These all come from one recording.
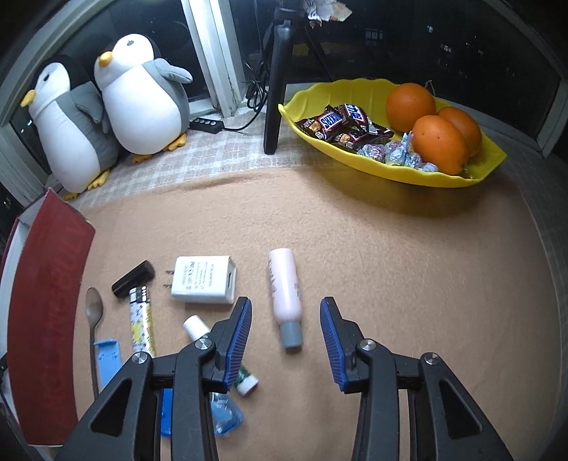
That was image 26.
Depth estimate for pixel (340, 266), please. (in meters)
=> 0.175 metres
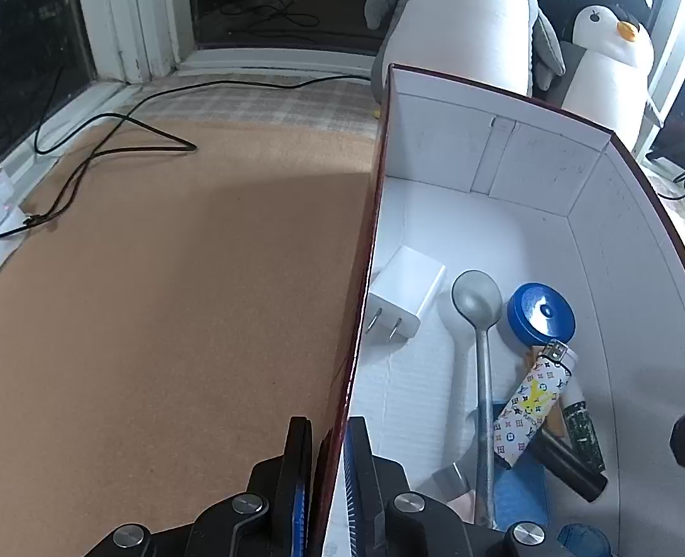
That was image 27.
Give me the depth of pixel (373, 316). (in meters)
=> 0.221 metres
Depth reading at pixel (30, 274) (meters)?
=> 0.239 metres
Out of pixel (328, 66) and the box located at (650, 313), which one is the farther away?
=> Pixel (328, 66)
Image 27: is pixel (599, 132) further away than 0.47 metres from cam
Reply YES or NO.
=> NO
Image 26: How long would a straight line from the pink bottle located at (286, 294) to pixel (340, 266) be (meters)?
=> 0.054 metres
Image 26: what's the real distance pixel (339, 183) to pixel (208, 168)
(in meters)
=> 0.157 metres
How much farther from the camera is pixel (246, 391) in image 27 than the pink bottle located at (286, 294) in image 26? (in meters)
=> 0.048 metres
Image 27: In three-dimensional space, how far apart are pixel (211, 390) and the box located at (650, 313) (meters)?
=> 0.269 metres
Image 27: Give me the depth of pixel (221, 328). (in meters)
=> 0.222 metres
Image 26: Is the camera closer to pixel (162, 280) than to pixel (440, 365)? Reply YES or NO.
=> NO
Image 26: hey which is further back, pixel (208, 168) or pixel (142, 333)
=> Pixel (208, 168)
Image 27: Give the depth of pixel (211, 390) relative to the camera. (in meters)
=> 0.197 metres
